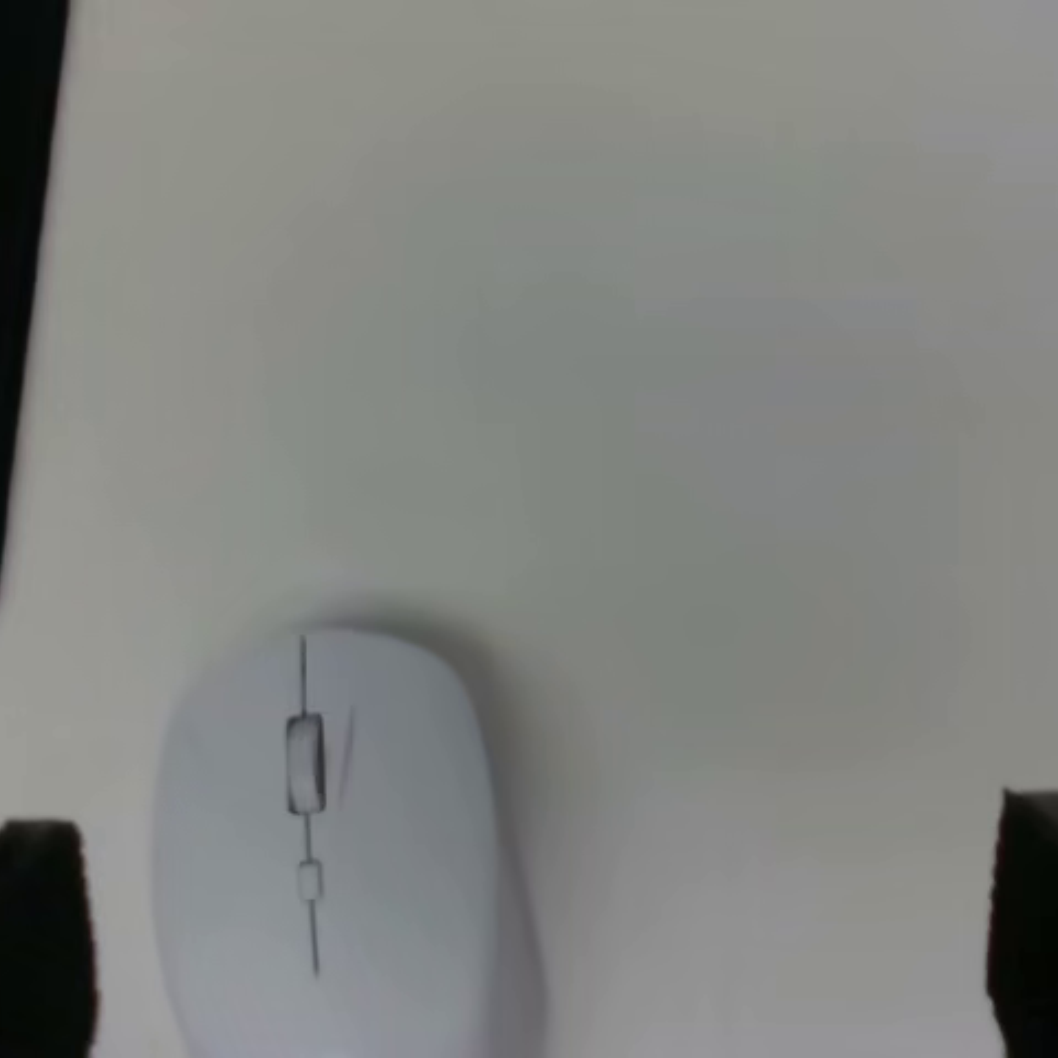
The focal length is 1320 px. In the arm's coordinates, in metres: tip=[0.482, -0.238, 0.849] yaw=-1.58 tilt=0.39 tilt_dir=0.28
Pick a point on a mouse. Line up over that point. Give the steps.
Mouse: at (327, 838)
Going straight down, the gripper lands at: (591, 688)
Error right in the image ≈ -0.044 m
Error up in the image ≈ -0.023 m
Image right, in the arm's axes = (cos(yaw), sin(yaw)) = (cos(-1.58), sin(-1.58)) = (-0.009, -1.000)
Image up, in the arm's axes = (-sin(yaw), cos(yaw)) = (1.000, -0.009)
Move = error right · image right + error up · image up = -0.044 · (-0.009, -1.000) + (-0.023) · (1.000, -0.009) = (-0.023, 0.044) m
New position = tip + move = (0.482, -0.238) + (-0.023, 0.044) = (0.459, -0.194) m
Length of the move = √((-0.023)² + 0.044²) = 0.050 m
Lined up already (within 0.02 m)? 0.050 ≥ 0.02, so no
